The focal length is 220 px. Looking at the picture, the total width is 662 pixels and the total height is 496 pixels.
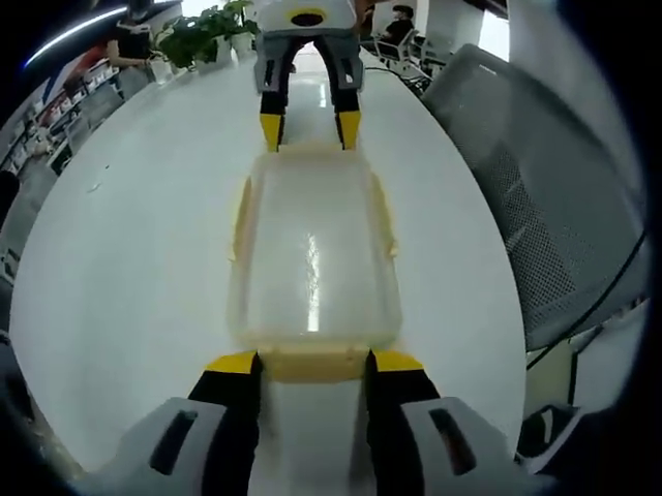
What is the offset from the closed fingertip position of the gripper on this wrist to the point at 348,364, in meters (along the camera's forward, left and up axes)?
(-0.014, -0.015, -0.013)

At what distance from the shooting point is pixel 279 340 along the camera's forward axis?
119 mm

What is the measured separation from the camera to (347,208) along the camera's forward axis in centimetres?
16.8

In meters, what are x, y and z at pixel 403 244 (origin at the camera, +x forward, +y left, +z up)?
(0.160, -0.059, 0.004)

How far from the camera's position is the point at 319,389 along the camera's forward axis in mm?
111

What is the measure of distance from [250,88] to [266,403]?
1.625 feet

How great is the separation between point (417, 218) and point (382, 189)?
3.9cm

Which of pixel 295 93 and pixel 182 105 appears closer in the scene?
pixel 295 93

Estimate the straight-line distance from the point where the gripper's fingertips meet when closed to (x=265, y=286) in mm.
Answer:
47

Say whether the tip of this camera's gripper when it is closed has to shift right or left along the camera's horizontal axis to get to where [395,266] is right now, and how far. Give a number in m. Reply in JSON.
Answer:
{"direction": "right", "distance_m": 0.052}

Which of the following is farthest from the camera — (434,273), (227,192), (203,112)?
(203,112)

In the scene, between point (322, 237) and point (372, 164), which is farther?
point (372, 164)

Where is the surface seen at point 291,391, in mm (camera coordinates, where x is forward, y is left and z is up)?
(111, 21, -85)

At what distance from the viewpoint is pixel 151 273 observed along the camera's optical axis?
150mm

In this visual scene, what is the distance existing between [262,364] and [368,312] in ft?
0.233

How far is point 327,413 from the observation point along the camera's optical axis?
0.106 m

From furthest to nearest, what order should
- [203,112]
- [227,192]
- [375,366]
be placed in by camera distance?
[203,112], [227,192], [375,366]

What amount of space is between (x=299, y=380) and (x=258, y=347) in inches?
1.23

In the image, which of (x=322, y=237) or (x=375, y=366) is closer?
(x=375, y=366)

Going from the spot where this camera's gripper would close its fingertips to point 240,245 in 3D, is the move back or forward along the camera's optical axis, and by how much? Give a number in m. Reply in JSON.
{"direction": "forward", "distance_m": 0.031}

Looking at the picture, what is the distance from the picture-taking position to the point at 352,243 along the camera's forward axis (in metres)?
0.153

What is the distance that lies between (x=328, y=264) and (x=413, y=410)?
4.10 inches

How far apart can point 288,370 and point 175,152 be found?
12.37 inches

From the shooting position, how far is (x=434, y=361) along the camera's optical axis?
119 millimetres

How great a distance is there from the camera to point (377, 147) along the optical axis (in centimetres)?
21.7

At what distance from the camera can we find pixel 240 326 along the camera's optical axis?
124mm

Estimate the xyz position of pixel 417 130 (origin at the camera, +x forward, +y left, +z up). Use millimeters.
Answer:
(240, -120, 158)
